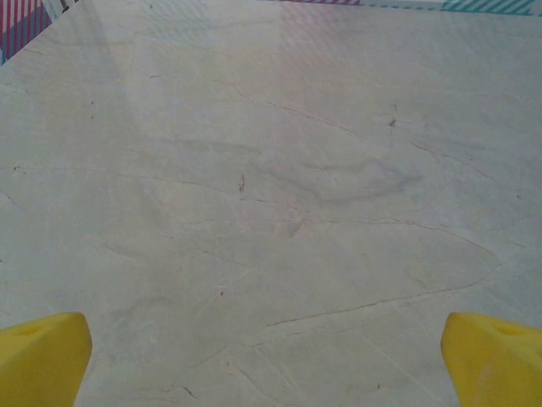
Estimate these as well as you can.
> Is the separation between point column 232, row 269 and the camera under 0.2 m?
yes
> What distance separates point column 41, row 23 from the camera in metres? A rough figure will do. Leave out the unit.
0.39
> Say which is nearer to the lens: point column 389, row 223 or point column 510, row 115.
point column 389, row 223
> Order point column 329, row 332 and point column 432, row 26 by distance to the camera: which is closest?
point column 329, row 332
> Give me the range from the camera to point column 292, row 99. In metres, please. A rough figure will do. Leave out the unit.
0.26
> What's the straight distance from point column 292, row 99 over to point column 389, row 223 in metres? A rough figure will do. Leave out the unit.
0.12
